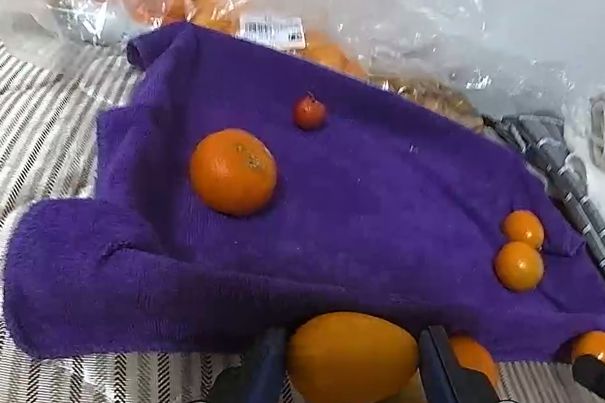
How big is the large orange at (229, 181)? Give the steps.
True span ≈ 3.8 cm
Opposite edges: (219, 212), (246, 131)
Span in pixels = √((246 − 219)² + (212 − 131)²) = 85 px
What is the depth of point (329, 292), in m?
0.14
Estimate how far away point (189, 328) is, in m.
0.12
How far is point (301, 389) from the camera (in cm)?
11.3
